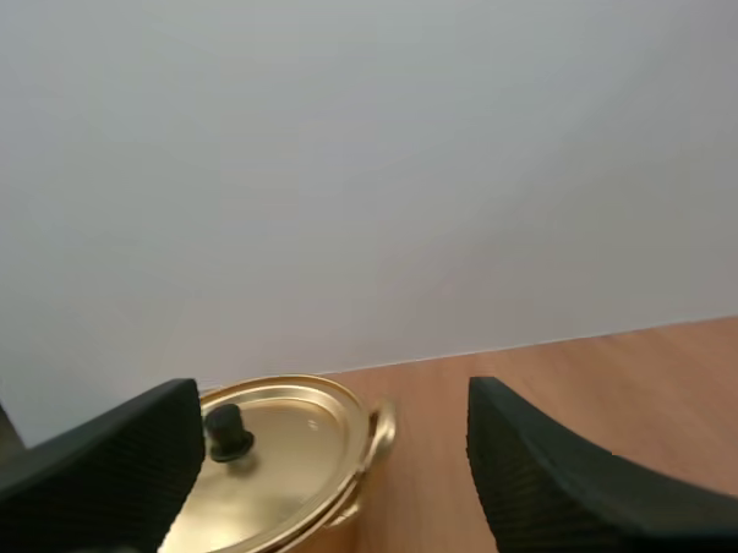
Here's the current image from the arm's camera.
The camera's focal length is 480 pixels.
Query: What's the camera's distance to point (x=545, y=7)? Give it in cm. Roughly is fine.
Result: 38 centimeters
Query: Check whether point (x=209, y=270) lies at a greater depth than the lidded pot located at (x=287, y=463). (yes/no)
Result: yes
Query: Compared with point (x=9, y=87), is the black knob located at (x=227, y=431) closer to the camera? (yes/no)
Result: yes
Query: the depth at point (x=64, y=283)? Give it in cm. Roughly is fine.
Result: 48 centimeters
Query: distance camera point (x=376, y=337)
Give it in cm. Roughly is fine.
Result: 50 centimeters
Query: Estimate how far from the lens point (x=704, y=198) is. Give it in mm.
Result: 433 millimeters
